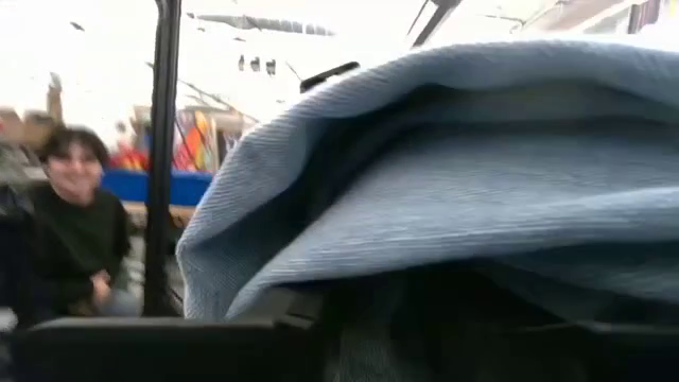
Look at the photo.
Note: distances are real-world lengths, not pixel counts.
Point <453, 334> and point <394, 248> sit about 0.031 meters from each other.
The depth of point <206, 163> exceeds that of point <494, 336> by 3.593 meters.
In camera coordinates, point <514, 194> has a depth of 0.066 meters.
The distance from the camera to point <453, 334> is 0.080 meters.
